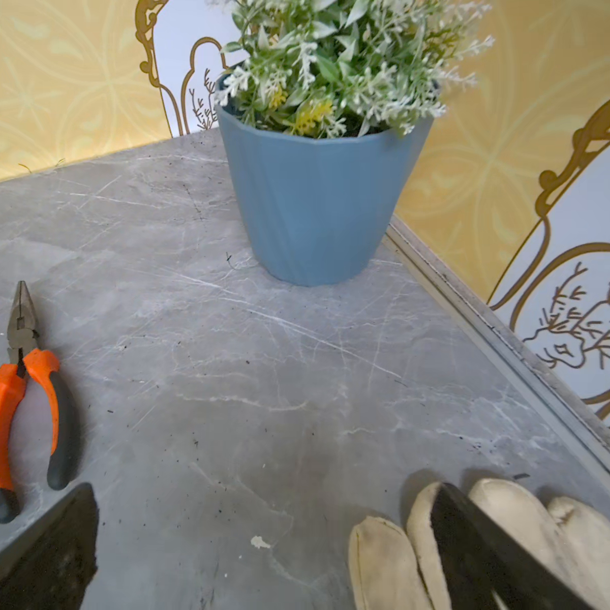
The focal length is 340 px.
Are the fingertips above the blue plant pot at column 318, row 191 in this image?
no
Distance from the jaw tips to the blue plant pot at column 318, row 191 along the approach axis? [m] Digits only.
0.148
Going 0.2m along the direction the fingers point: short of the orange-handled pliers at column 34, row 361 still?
no
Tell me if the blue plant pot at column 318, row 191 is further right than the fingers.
yes
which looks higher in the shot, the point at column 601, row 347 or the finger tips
the point at column 601, row 347
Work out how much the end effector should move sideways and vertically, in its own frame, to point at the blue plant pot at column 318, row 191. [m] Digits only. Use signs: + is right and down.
[0.035, -0.054]
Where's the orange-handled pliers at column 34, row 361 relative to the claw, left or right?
left
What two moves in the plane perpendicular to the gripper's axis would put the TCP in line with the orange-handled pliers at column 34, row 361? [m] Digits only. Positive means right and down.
[-0.149, 0.043]
